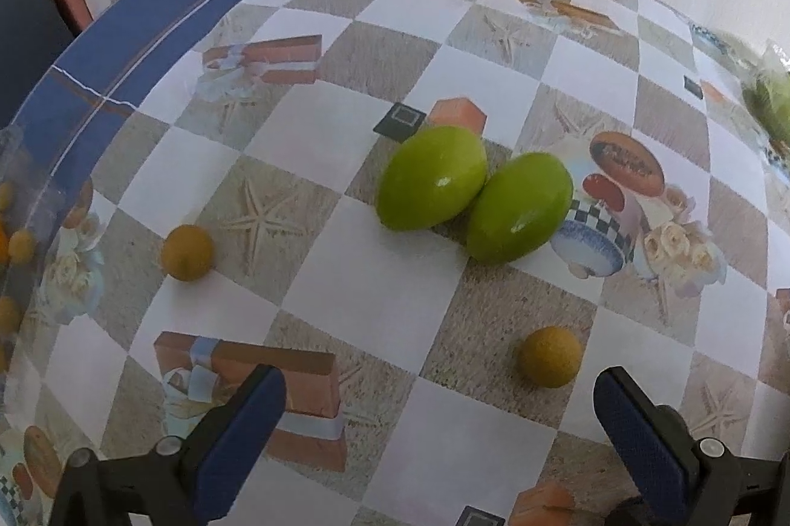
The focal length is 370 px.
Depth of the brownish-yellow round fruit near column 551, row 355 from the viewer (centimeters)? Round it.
14 centimeters

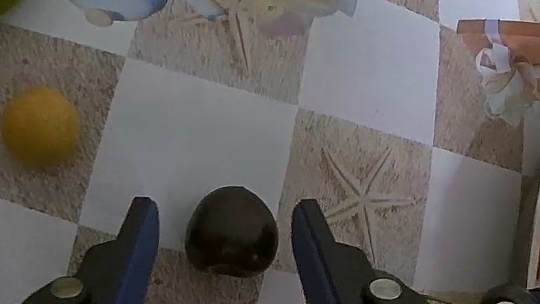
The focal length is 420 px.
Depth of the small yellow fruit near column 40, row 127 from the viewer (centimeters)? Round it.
12 centimeters

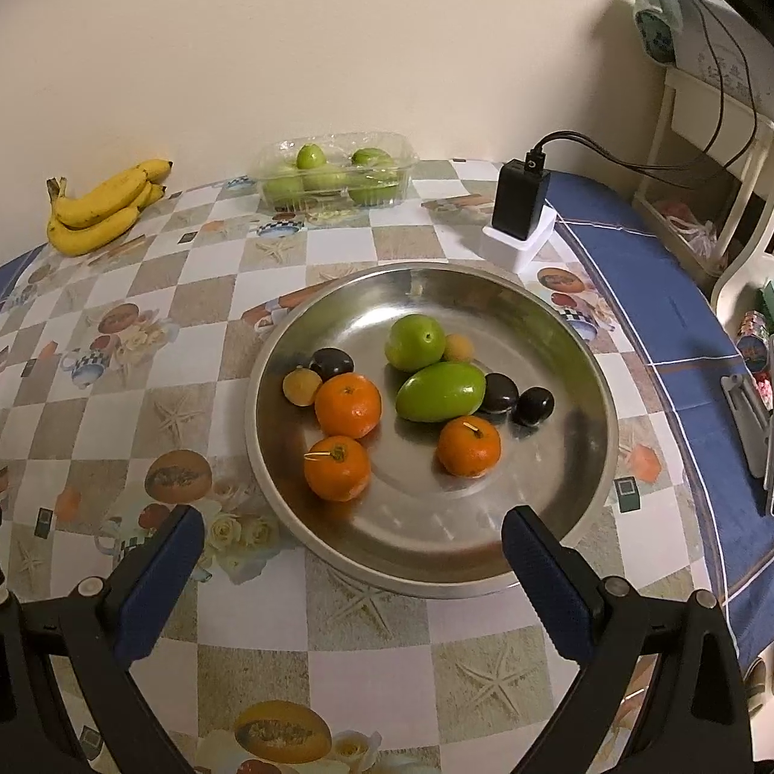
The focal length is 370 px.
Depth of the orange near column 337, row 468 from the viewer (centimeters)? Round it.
19 centimeters

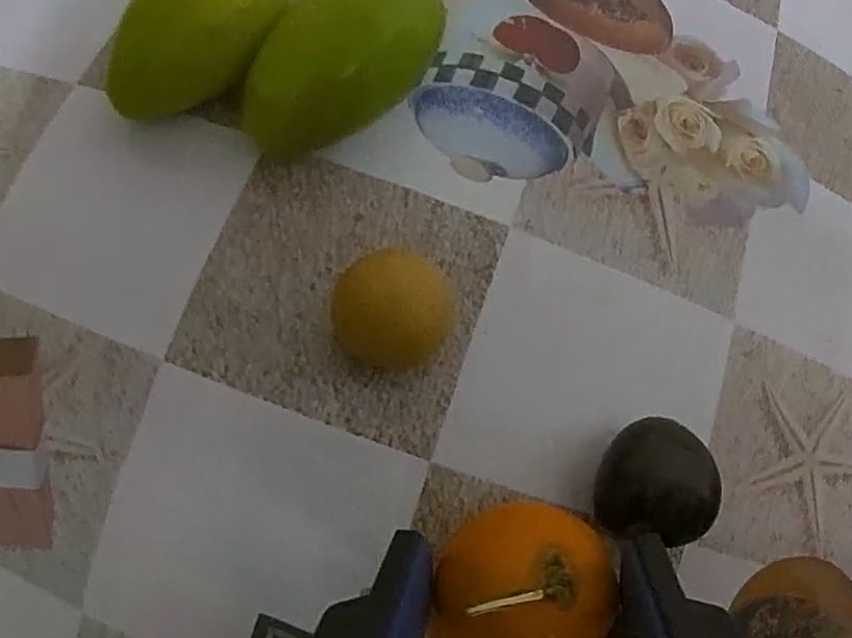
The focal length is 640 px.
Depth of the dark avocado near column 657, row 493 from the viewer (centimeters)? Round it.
13 centimeters

